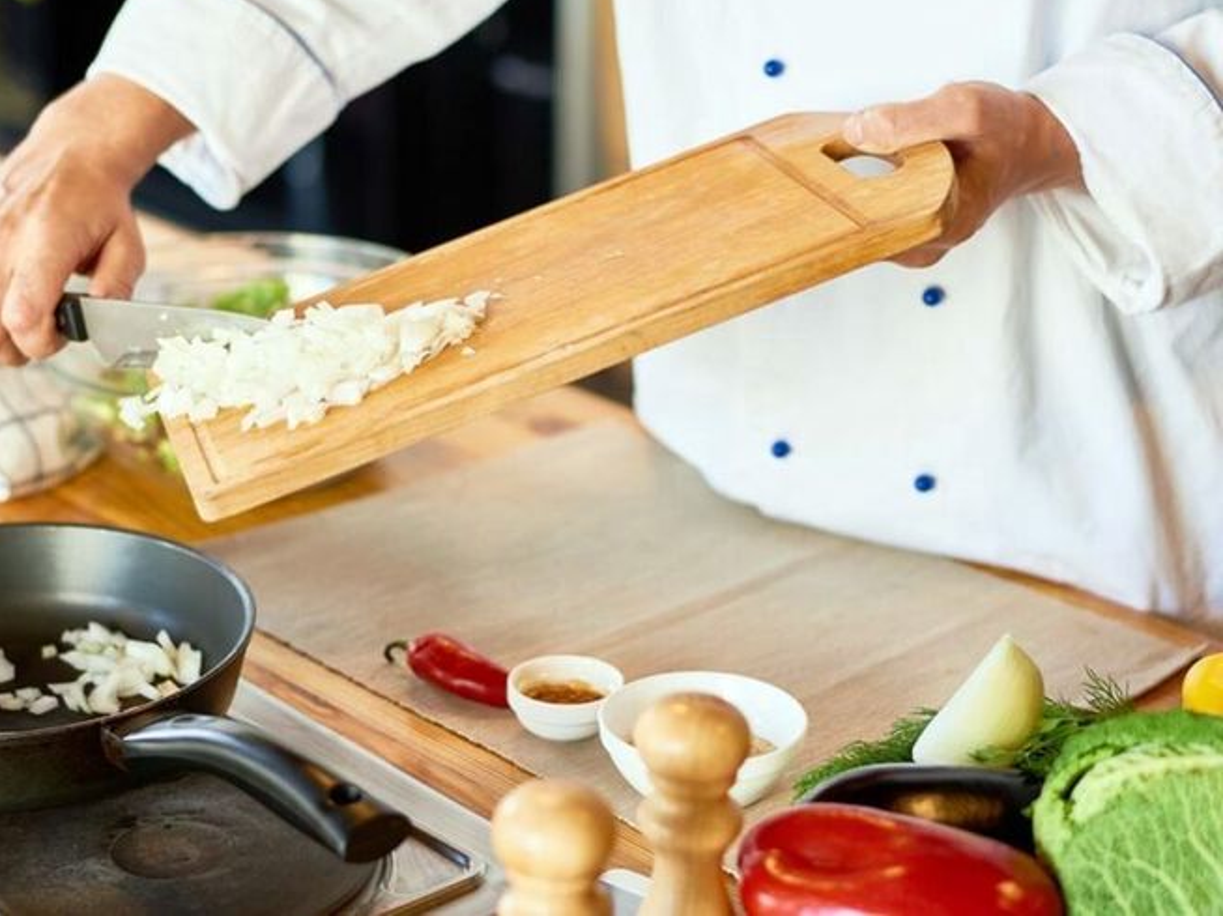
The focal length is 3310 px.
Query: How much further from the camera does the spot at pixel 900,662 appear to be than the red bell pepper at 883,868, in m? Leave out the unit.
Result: 0.46
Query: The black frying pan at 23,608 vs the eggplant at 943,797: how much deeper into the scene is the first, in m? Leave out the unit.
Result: 0.33
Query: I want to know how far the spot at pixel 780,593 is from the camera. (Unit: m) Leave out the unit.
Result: 1.94
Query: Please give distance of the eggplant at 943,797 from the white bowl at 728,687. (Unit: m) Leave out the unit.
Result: 0.27
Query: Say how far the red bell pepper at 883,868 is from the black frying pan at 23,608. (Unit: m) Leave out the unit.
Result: 0.58
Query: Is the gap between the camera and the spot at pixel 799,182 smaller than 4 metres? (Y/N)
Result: Y
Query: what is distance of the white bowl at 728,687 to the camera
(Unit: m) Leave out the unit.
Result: 1.71
